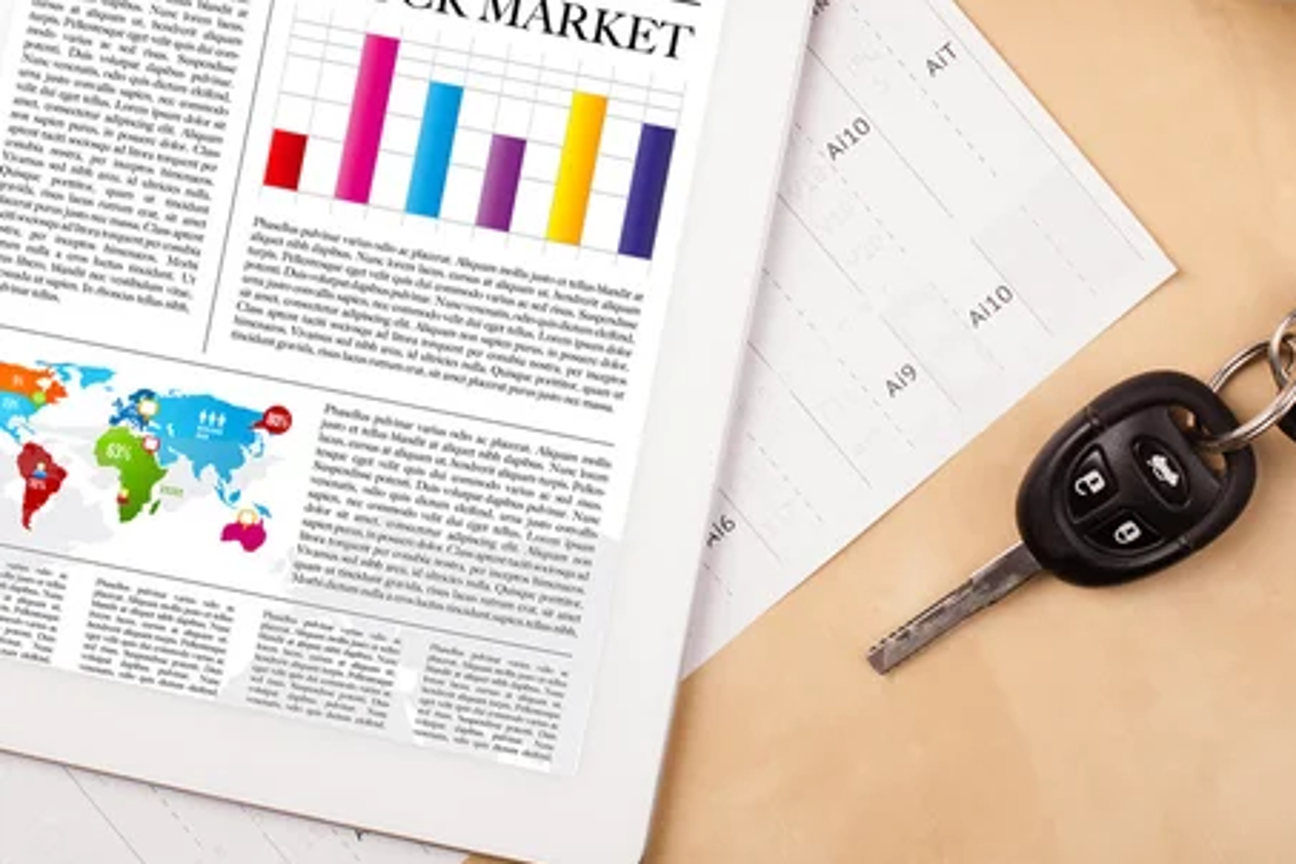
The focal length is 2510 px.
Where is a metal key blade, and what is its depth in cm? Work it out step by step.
Location: (954, 607)
Edge pixels: (871, 665), (1034, 556)
Apparent size = √((1034 − 871)² + (665 − 556)²) = 196 px
Real size ≈ 3.4 cm
Depth = focal length × real size ÷ apparent size = 2510 × 3.4 ÷ 196 = 43.5 cm
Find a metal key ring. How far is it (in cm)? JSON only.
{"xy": [1283, 390], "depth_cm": 43.3}
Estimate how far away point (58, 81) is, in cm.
44.1
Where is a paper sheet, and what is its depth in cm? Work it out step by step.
Location: (899, 273)
Edge pixels: (699, 662), (974, 27)
Apparent size = √((974 − 699)² + (662 − 27)²) = 692 px
Real size ≈ 12.2 cm
Depth = focal length × real size ÷ apparent size = 2510 × 12.2 ÷ 692 = 44.3 cm
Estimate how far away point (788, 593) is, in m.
0.444
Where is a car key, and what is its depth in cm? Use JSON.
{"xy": [1108, 502], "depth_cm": 43.2}
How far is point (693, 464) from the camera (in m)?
0.438
